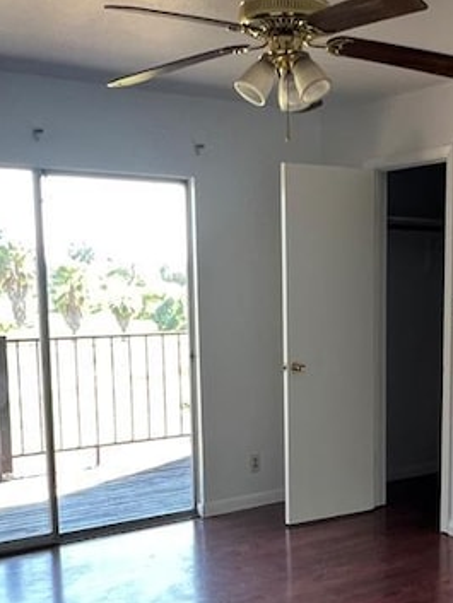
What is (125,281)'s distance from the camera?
5467 mm

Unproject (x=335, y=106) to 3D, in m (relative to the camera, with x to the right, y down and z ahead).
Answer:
(0.70, -1.19, 5.57)

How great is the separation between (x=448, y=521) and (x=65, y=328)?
2651mm

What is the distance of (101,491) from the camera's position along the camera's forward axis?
572 centimetres

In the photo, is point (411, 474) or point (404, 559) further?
point (411, 474)

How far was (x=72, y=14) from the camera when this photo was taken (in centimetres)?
360

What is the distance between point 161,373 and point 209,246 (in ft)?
4.78

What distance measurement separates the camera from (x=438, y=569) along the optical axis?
4.09 m

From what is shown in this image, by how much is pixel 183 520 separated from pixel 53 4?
299 centimetres

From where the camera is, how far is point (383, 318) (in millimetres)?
5303

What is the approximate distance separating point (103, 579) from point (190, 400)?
1382mm

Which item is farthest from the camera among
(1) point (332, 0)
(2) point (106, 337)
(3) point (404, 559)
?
(2) point (106, 337)

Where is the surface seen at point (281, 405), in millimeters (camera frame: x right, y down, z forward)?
(358, 685, 5584)

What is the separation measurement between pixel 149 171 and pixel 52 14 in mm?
1580

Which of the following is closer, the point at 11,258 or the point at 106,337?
the point at 11,258

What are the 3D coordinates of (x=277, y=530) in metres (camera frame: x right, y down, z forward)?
(0.29, 1.33, 4.89)

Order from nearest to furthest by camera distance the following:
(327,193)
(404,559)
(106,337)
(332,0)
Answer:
1. (332,0)
2. (404,559)
3. (327,193)
4. (106,337)

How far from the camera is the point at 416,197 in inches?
245

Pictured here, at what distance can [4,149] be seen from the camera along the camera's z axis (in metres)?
4.71

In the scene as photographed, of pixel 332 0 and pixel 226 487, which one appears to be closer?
pixel 332 0

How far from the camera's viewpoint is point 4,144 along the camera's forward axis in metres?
4.71

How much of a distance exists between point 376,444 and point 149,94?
8.04 ft

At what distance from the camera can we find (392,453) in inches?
239
